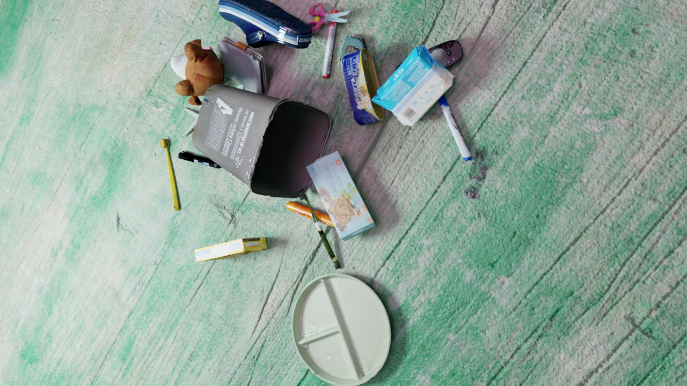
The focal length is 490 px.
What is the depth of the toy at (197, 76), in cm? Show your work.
Edge pixels: (176, 92), (215, 53)
True span parallel to the image plane ≈ 12.5 cm
Span in pixels = √((215 − 176)² + (92 − 53)²) = 55 px
Depth = focal length × true span ÷ span in pixels = 490 × 12.5 ÷ 55 = 111.4 cm
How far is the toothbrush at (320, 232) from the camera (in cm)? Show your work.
Edge pixels: (300, 190), (337, 269)
True span parallel to the image plane ≈ 18.3 cm
Span in pixels = √((337 − 300)² + (269 − 190)²) = 87 px
Depth = focal length × true span ÷ span in pixels = 490 × 18.3 ÷ 87 = 103.1 cm
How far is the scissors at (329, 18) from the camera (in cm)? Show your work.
Edge pixels: (309, 12), (350, 12)
True span parallel to the image plane ≈ 8.8 cm
Span in pixels = 350 − 309 = 41 px
Depth = focal length × true span ÷ span in pixels = 490 × 8.8 ÷ 41 = 105.2 cm
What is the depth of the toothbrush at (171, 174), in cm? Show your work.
Edge pixels: (164, 138), (176, 210)
True span parallel to the image plane ≈ 18.6 cm
Span in pixels = √((176 − 164)² + (210 − 138)²) = 73 px
Depth = focal length × true span ÷ span in pixels = 490 × 18.6 ÷ 73 = 124.8 cm
